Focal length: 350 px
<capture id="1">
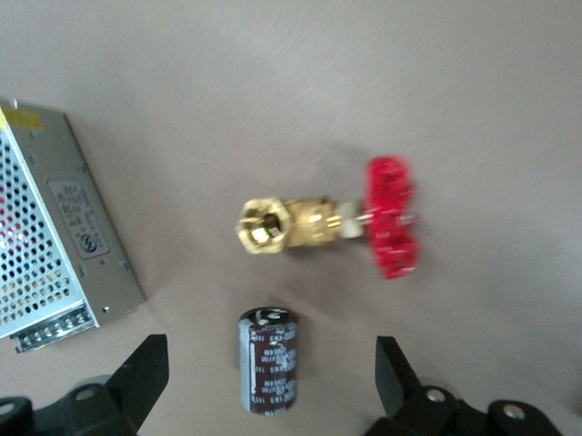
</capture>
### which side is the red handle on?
right

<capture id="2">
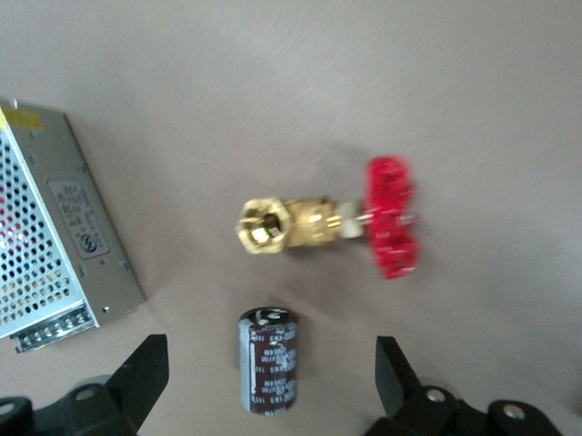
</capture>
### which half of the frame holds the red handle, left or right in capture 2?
right

